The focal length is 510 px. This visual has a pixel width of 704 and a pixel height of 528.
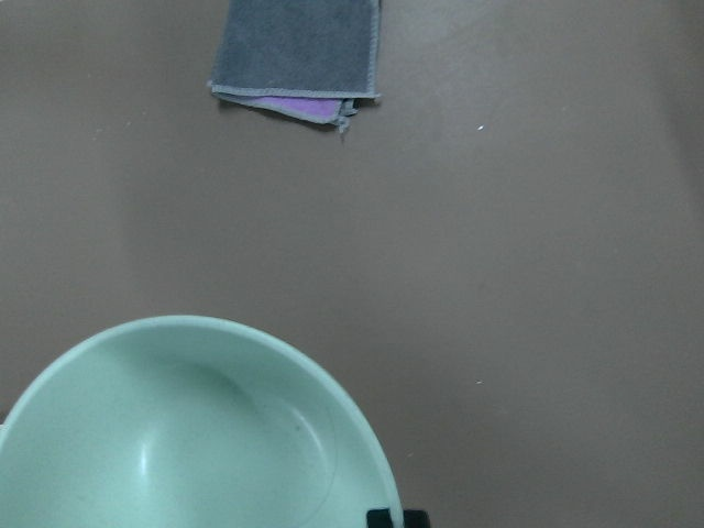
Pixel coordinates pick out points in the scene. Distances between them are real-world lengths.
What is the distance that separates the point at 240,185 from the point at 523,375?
0.27 m

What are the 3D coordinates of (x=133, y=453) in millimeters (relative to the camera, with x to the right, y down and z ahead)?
(-89, 78, 206)

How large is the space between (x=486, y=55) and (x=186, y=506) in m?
0.36

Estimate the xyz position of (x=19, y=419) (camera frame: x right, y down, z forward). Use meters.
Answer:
(-0.117, 0.055, 0.178)

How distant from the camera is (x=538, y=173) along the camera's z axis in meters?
0.38

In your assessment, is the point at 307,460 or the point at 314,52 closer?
the point at 307,460

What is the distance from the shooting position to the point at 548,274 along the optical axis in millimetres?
376

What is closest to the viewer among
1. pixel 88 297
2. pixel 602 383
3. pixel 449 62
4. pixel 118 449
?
pixel 118 449

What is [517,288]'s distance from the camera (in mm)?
379

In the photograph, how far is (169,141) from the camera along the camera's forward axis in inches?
16.72

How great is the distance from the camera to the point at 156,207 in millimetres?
424

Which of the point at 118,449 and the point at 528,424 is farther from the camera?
the point at 528,424

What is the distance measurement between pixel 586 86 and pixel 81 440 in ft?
1.27

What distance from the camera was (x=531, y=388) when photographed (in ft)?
1.23

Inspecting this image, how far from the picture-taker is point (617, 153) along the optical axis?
0.37 metres

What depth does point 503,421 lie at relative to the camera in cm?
37.6

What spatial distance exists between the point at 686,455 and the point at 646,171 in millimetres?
204

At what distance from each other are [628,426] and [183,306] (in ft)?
1.15

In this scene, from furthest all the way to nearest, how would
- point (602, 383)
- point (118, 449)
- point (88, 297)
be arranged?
point (88, 297) → point (602, 383) → point (118, 449)

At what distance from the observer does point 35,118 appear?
44.5cm

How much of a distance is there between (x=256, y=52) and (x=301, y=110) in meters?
0.06

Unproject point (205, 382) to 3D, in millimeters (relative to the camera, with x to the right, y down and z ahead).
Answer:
(-61, 49, 209)

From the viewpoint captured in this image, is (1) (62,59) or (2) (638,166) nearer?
(2) (638,166)
